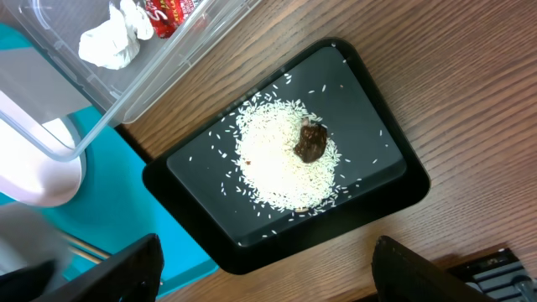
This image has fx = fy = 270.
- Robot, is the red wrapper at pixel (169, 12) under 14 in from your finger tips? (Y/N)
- Y
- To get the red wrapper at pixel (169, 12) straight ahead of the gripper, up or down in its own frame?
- up
